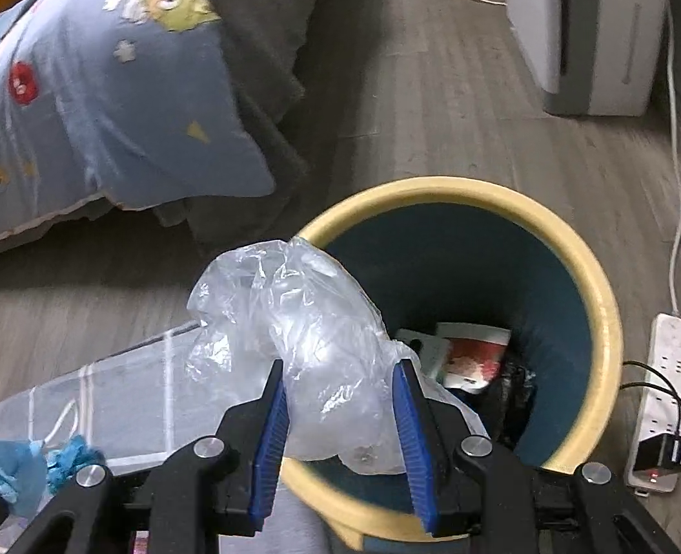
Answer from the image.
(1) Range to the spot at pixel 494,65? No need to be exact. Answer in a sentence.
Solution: The range from the camera to the spot at pixel 494,65 is 754 mm.
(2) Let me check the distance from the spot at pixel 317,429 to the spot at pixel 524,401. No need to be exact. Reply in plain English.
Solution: Straight-line distance, the spot at pixel 317,429 to the spot at pixel 524,401: 318 mm.
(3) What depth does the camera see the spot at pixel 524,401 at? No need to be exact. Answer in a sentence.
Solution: The spot at pixel 524,401 is at a depth of 355 mm.
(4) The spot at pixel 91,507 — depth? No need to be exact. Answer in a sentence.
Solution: The spot at pixel 91,507 lies at roughly 54 mm from the camera.
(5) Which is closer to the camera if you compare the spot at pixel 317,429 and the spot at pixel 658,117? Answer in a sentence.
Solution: Of the spot at pixel 317,429 and the spot at pixel 658,117, the one in front from the camera's view is the spot at pixel 317,429.
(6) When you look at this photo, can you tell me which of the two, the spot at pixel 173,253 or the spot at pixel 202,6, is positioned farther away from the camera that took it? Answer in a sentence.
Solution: Of the pair the spot at pixel 173,253 and the spot at pixel 202,6, the one farther out is the spot at pixel 173,253.
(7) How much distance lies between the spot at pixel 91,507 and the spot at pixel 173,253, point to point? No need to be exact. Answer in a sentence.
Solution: As the crow flies, the spot at pixel 91,507 to the spot at pixel 173,253 is 747 mm.
